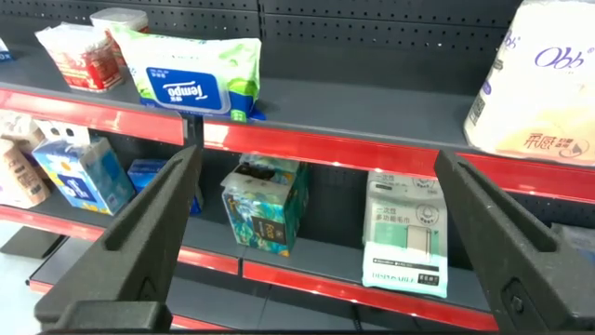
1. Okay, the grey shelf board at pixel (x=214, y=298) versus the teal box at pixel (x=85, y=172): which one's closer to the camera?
the teal box
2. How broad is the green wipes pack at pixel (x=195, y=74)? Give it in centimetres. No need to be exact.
~9 cm
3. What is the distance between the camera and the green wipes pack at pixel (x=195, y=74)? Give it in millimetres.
~356 mm
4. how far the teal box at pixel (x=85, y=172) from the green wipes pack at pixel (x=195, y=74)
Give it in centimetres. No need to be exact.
~44 cm
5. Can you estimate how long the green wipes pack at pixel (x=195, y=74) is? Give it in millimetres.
~158 mm
